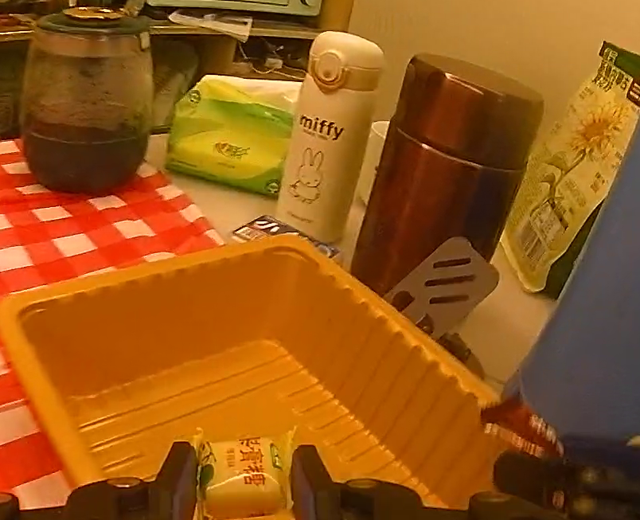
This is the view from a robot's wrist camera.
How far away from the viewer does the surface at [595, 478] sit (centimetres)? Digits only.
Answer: 15
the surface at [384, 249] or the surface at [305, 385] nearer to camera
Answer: surface at [305, 385]
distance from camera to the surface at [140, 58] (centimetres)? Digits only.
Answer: 49
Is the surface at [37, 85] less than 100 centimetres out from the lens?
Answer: yes
